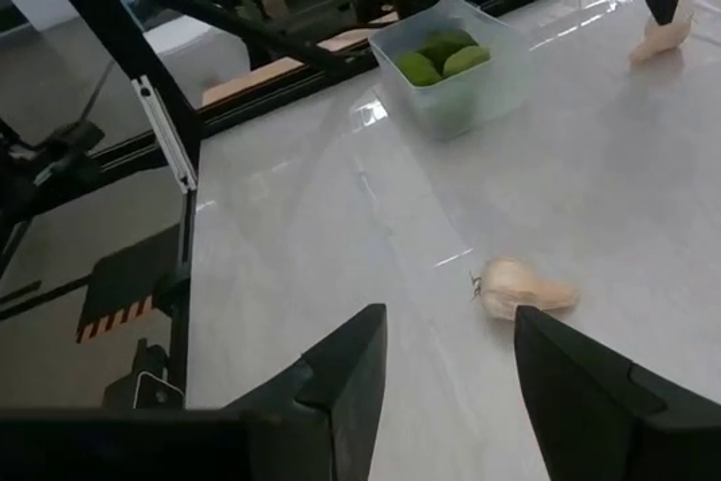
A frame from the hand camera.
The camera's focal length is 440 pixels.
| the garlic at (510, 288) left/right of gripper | right |
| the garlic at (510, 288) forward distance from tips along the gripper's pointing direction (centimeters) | 14.7 |
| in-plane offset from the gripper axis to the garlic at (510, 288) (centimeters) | right: 4.9, down: 6.4 |
